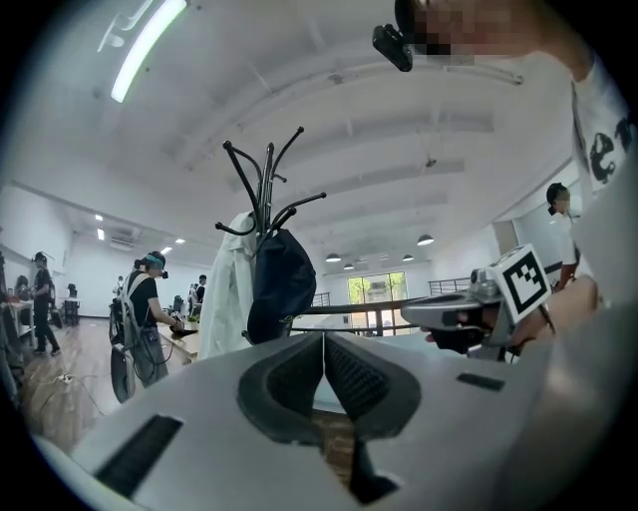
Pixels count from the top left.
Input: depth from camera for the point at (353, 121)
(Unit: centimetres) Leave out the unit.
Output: 185.9
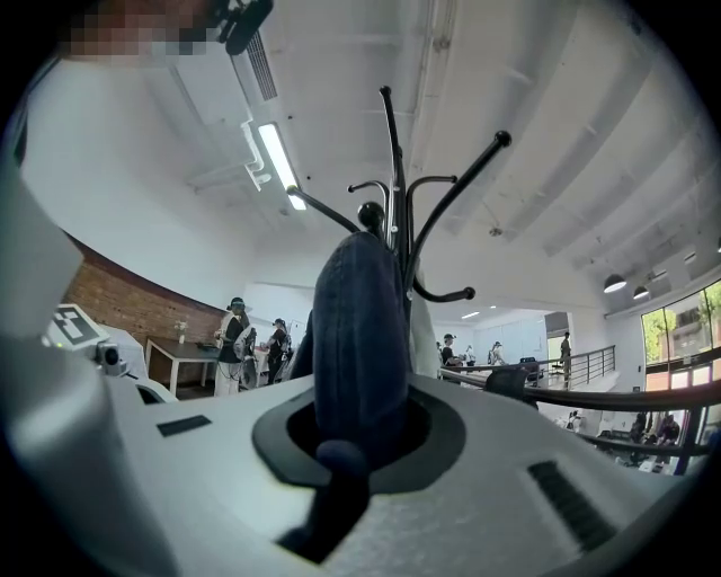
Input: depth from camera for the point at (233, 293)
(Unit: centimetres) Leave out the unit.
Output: 275.7
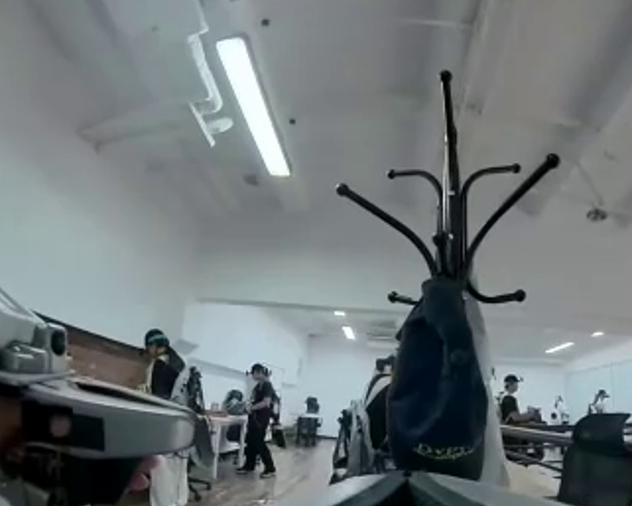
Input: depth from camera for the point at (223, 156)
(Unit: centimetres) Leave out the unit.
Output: 311.9
